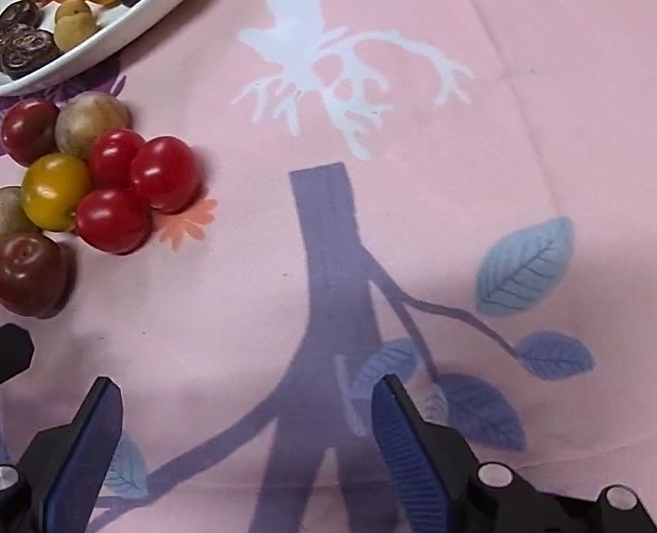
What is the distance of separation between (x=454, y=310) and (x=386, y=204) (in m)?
0.048

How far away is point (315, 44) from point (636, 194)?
0.524 ft

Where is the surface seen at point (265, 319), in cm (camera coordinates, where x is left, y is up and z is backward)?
(2.4, -2.0, -17.5)

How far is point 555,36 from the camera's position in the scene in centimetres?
17.6

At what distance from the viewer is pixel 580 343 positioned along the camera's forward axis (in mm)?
144

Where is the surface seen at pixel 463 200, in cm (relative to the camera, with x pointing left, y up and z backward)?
(-5.2, 2.5, -17.1)

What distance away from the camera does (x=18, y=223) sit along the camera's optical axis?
196 mm

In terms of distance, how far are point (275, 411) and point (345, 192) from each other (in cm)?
8.8

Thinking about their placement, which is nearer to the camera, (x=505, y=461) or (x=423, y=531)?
(x=423, y=531)

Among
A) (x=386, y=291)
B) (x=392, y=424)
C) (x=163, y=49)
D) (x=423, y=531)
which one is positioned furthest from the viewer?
(x=163, y=49)

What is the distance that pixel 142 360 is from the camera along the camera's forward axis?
181mm

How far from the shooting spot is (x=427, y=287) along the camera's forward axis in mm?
165

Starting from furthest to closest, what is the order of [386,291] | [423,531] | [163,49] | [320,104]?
[163,49]
[320,104]
[386,291]
[423,531]

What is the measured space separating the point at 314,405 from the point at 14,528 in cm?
11.4

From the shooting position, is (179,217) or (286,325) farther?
(179,217)

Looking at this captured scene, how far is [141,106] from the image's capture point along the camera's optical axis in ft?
0.746

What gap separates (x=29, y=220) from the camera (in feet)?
0.659

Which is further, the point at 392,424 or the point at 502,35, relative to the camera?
the point at 502,35

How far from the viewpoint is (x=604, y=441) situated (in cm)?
13.1

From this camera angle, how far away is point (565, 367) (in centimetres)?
14.3

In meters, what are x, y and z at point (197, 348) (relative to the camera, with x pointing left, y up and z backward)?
(0.051, -0.033, -0.177)

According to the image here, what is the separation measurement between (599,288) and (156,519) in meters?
0.187

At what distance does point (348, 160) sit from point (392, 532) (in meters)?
0.142
